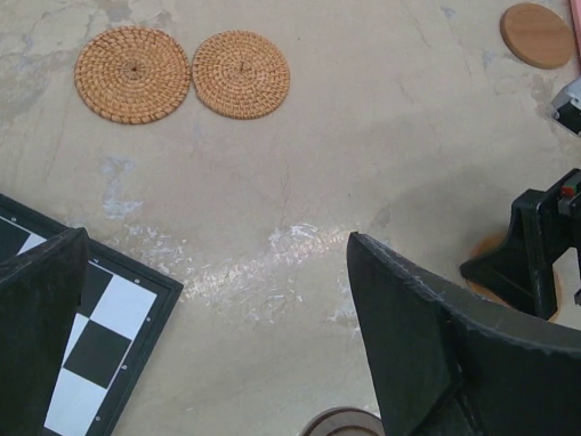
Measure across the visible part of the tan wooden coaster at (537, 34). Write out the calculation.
Actual size ≈ 8.7 cm
Edge pixels: (510, 9), (564, 63)
Size in pixels = √((564 - 510)² + (63 - 9)²) = 76 px
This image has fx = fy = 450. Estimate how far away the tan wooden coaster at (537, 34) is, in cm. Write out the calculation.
Depth = focal length · actual size / size in pixels = 450 · 8.7 / 76 = 51.5 cm
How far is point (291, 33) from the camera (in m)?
0.469
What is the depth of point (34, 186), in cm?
36.9
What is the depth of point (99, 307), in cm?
32.4
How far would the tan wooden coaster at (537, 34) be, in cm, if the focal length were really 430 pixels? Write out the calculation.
Depth = focal length · actual size / size in pixels = 430 · 8.7 / 76 = 49.2 cm
